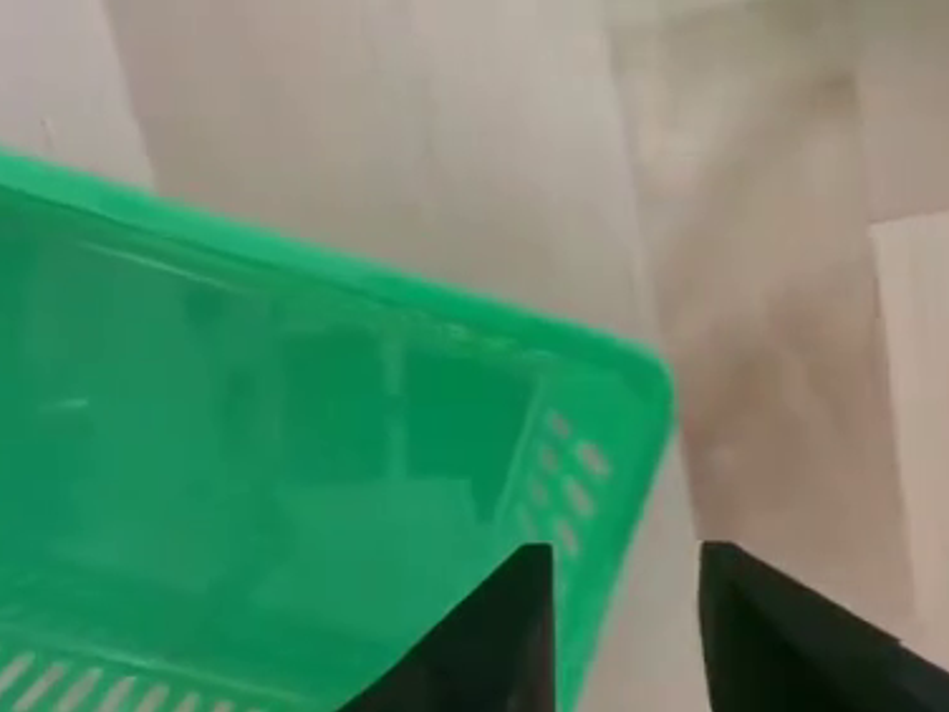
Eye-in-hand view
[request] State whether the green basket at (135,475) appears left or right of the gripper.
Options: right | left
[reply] left
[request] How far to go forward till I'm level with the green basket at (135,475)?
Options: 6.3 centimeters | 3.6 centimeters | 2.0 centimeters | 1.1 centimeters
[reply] 6.3 centimeters
